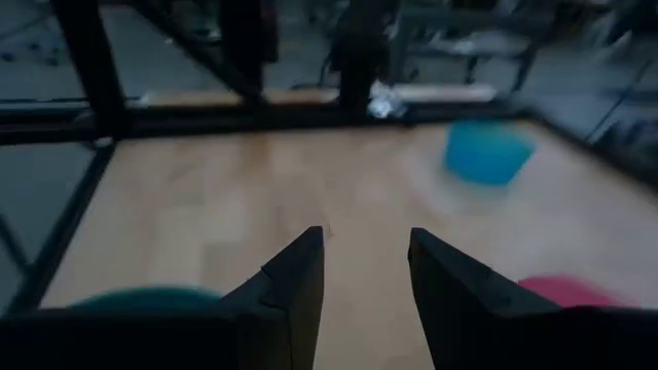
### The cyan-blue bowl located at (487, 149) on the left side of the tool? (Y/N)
N

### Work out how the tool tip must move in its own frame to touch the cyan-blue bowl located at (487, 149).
right 20.2 cm; down 5.7 cm; forward 35.0 cm

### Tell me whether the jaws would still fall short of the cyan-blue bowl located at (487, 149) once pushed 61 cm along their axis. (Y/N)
N

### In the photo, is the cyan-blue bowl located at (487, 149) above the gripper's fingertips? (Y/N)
Y

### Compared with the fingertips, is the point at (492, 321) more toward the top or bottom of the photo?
bottom

